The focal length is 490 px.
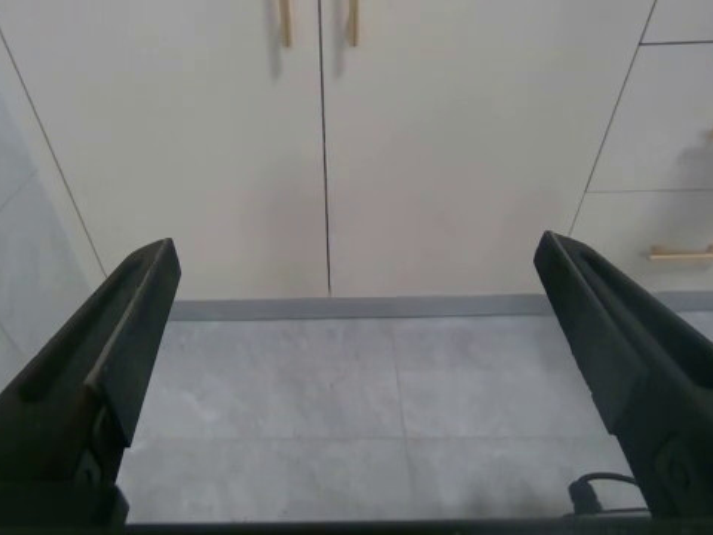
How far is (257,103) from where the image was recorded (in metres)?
0.654

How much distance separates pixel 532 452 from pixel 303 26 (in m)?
0.729

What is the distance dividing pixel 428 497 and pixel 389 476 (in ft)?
0.216

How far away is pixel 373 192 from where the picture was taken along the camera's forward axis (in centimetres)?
76.4

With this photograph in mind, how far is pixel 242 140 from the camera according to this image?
68.8 centimetres

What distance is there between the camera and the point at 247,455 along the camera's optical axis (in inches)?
30.97

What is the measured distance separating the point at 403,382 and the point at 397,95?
51.0 cm

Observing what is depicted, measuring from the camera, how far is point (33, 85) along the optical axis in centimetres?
60.8

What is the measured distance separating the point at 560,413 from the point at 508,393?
0.297 feet

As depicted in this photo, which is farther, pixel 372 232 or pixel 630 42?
pixel 372 232

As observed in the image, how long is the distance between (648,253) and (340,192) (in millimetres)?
577

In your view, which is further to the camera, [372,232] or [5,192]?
[372,232]

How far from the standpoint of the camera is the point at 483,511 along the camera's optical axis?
2.417 ft

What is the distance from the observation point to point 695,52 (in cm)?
66.1

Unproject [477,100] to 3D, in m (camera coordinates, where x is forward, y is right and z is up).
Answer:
(0.675, 0.164, 0.228)

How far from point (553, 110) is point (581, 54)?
0.254ft

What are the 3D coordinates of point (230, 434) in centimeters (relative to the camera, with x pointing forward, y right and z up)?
(81.2, -21.6, -28.7)

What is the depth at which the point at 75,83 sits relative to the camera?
613 mm

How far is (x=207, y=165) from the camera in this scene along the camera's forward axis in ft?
2.323

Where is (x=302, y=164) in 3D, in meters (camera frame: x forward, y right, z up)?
(0.722, -0.082, 0.154)
